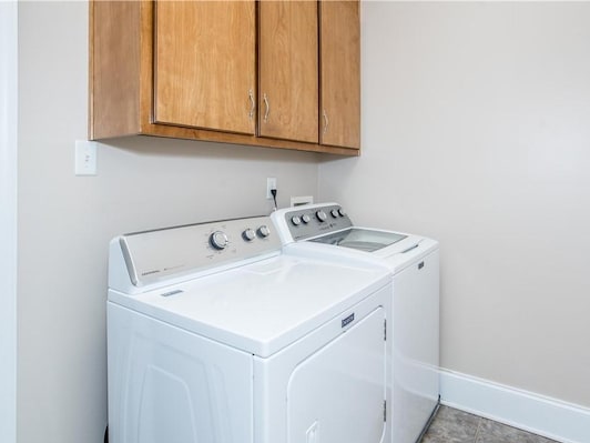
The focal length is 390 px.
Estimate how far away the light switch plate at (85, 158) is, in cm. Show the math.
Edges: (86, 140), (85, 175)
True span ≈ 11.7 cm
Apparent span = √((86 − 85)² + (175 − 140)²) = 35 px
Depth = focal length × true span / apparent span = 390 × 11.7 / 35 = 130.4 cm
